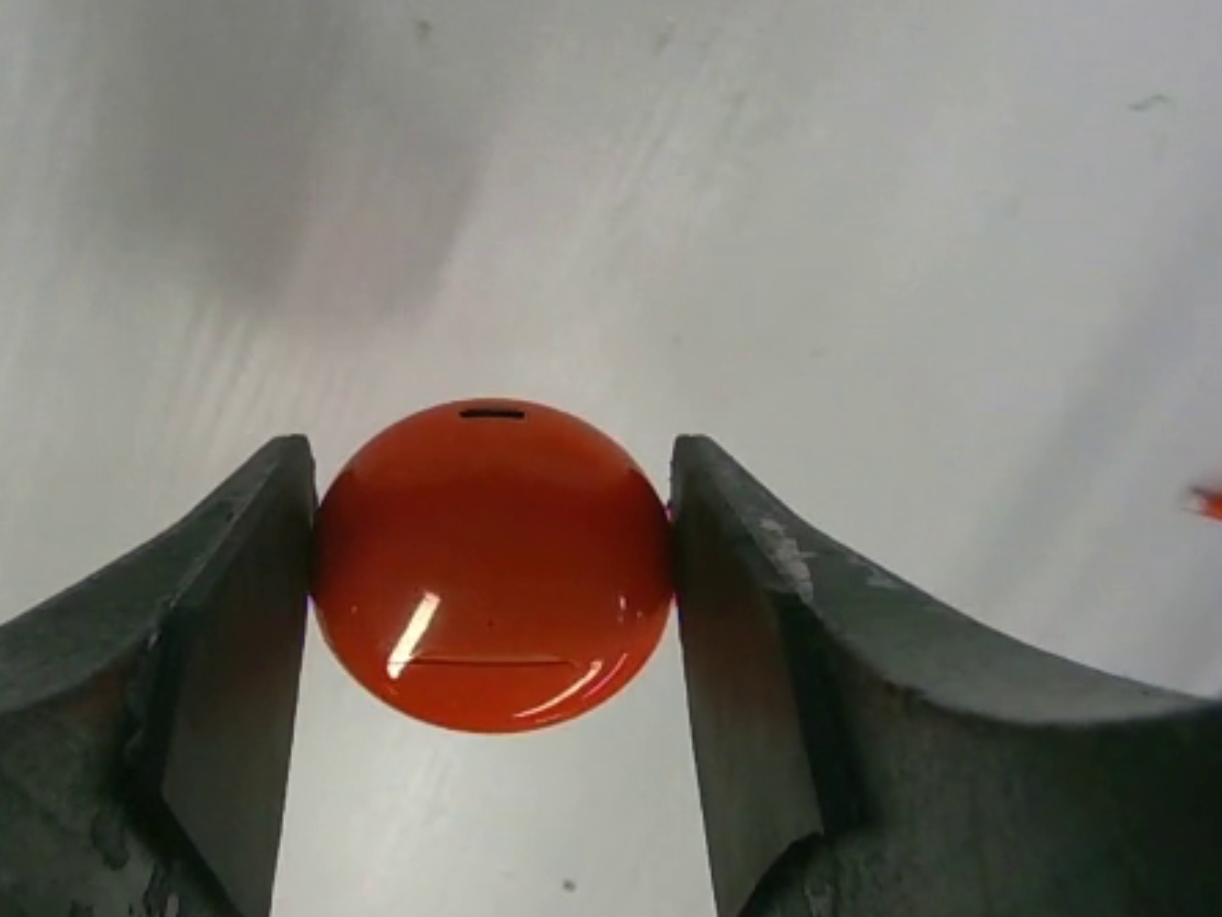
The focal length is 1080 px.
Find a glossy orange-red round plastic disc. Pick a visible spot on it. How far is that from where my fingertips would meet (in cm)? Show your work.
Where the fingertips would meet: at (491, 460), depth ~ 14.9 cm
Glossy orange-red round plastic disc: at (495, 591), depth ~ 13.4 cm
Forward = object depth - fingertip depth = 13.4 - 14.9 = -1.5 cm
Right of the fingertips ~ 0.1 cm
Down from the fingertips ~ 1.4 cm
Straight-line distance = sqrt(forward**2 + right**2 + down**2) = sqrt((-1.5)**2 + 0.1**2 + 1.4**2) = 2.1 cm
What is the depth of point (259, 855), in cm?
11.3
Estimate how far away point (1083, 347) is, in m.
0.264
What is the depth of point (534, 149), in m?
0.187
